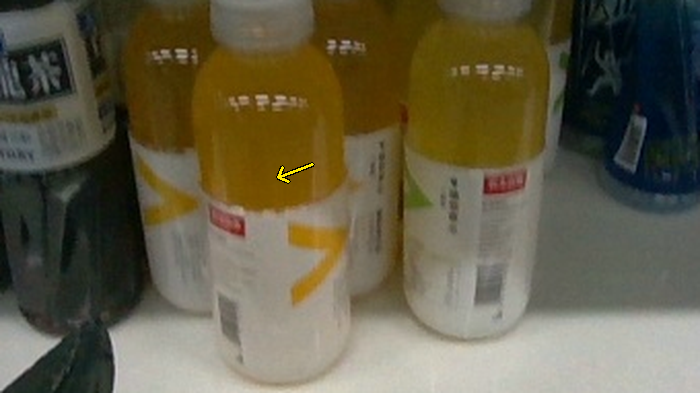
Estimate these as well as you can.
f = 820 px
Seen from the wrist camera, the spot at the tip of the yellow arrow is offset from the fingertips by 5.0 centimetres to the left.
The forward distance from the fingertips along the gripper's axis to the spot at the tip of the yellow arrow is 20.3 centimetres.
